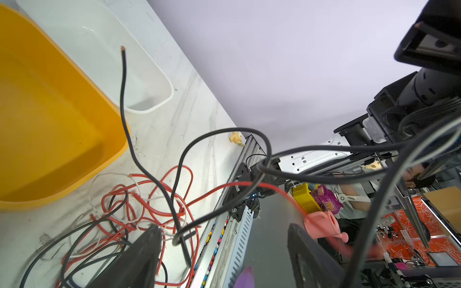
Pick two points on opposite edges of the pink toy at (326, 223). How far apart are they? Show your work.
Physical size ≈ 10.5 cm
Opposite edges: (325, 236), (328, 211)
Apparent size = √((328 − 325)² + (236 − 211)²) = 25 px
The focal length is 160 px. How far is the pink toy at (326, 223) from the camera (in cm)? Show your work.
Depth = focal length × physical size / apparent size = 160 × 10.5 / 25 = 67.2 cm
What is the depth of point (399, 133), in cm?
21.3
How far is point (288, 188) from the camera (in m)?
0.776
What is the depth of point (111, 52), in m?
0.379
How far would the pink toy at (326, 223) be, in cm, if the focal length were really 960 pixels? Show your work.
Depth = focal length × physical size / apparent size = 960 × 10.5 / 25 = 403.2 cm
